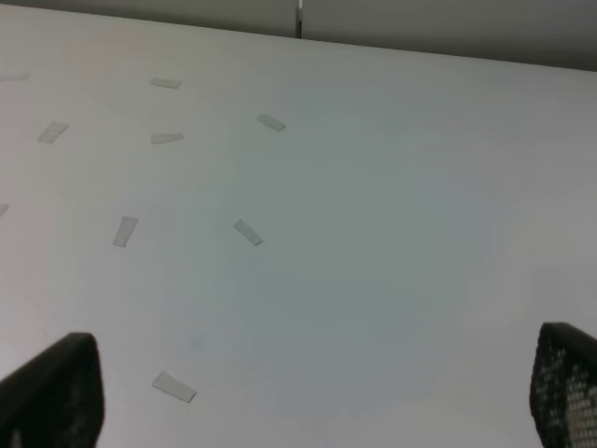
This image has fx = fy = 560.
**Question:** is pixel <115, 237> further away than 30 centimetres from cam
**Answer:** Yes.

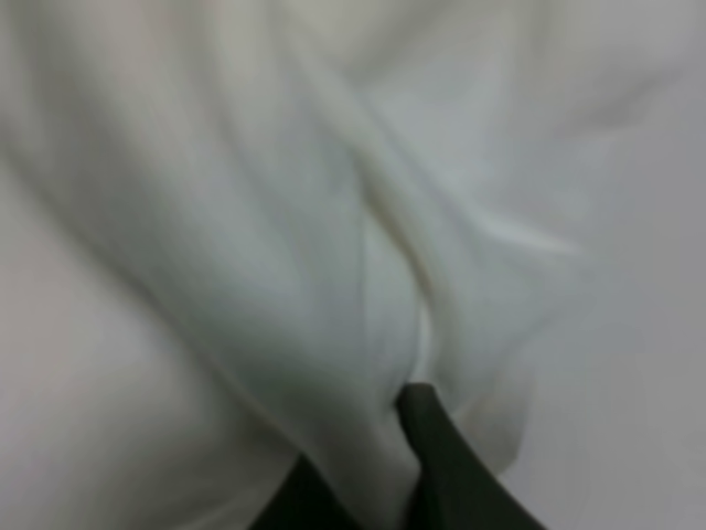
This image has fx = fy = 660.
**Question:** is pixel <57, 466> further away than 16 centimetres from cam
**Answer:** No.

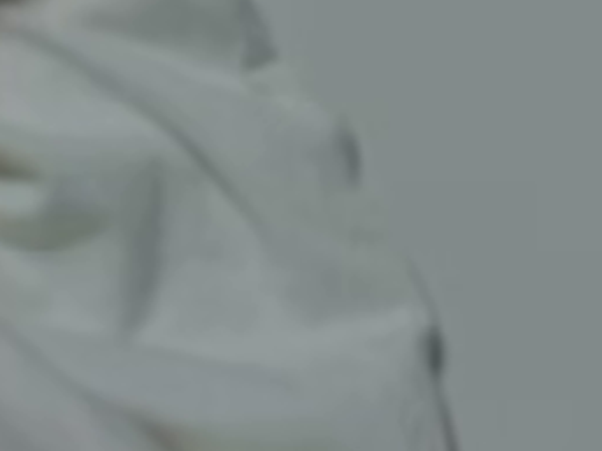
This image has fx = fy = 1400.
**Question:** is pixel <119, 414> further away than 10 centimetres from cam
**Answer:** Yes.

